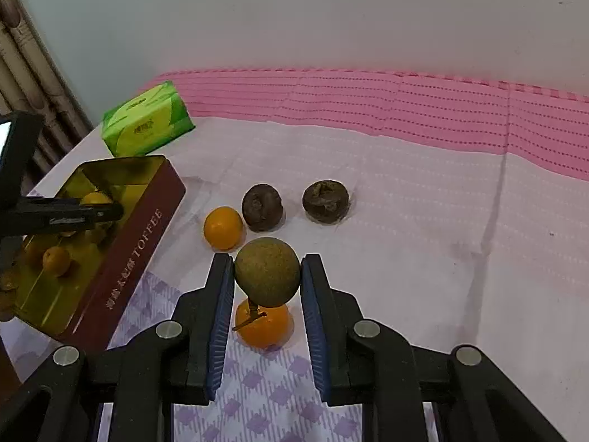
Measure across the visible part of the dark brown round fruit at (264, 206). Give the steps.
Physical span ≈ 3.8 cm
Opposite edges: (242, 212), (281, 202)
Apparent span = √((281 − 242)² + (212 − 202)²) = 40 px
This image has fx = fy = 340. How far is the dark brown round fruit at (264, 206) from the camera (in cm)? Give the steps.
Distance = focal length × physical span / apparent span = 340 × 3.8 / 40 = 32.3 cm
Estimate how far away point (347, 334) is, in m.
0.078
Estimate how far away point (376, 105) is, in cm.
41.1
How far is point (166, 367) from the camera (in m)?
0.071
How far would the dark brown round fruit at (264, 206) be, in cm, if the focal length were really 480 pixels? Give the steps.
Distance = focal length × physical span / apparent span = 480 × 3.8 / 40 = 45.6 cm
